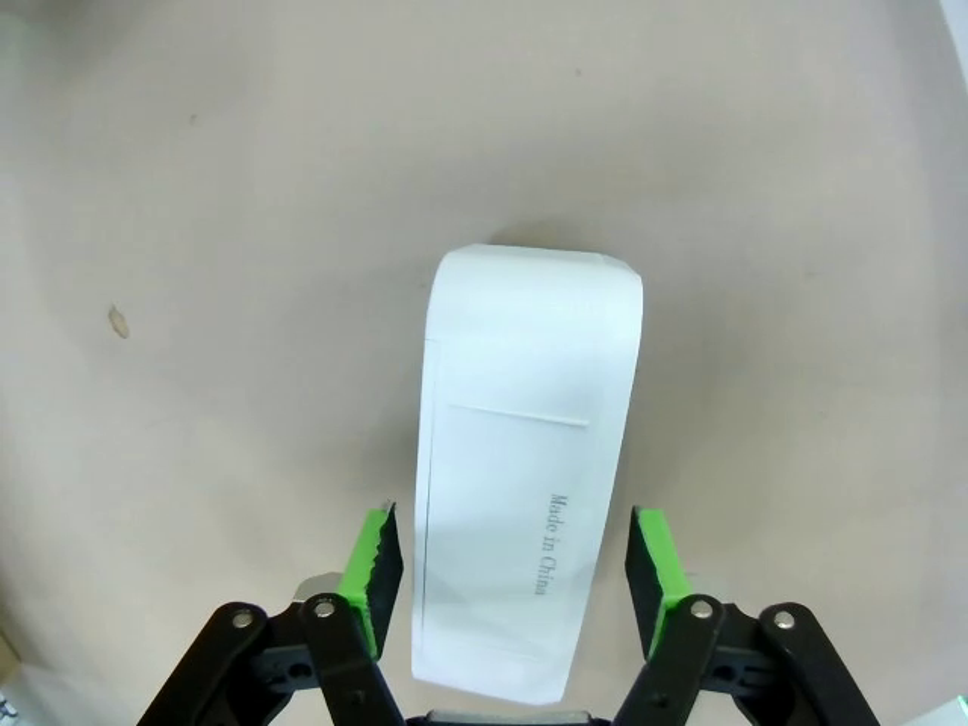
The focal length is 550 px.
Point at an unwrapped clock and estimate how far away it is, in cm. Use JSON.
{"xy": [525, 498], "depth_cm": 12.3}
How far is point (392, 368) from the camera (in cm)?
19.7
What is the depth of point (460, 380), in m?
0.118
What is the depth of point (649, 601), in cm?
11.2
